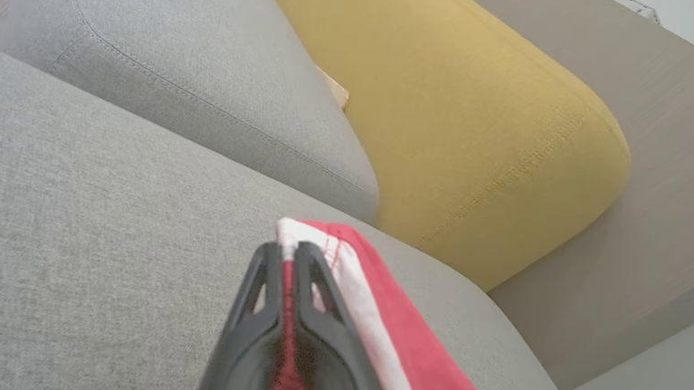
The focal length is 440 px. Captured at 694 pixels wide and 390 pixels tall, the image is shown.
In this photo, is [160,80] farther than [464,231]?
No

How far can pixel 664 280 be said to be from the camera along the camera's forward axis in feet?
2.63

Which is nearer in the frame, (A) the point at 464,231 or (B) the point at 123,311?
(B) the point at 123,311

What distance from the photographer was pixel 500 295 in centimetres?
95.7

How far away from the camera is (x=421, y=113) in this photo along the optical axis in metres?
0.86

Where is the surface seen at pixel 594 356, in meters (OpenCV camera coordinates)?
(0.464, 0.305, 0.874)

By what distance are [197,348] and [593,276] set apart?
0.86 m

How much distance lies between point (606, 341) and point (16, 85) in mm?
945

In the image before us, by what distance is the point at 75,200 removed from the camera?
0.625 feet

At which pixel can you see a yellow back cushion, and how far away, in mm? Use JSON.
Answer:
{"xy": [450, 99], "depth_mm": 835}

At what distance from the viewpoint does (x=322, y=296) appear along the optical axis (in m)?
0.09

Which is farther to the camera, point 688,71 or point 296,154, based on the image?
point 688,71

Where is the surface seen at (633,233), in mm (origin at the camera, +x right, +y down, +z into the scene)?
(514, 70, 857)

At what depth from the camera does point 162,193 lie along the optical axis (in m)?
0.25

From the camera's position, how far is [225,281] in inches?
8.93

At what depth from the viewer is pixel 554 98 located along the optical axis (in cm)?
73.7

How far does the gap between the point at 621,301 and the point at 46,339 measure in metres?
0.92

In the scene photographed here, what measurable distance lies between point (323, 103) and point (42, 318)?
0.69 meters
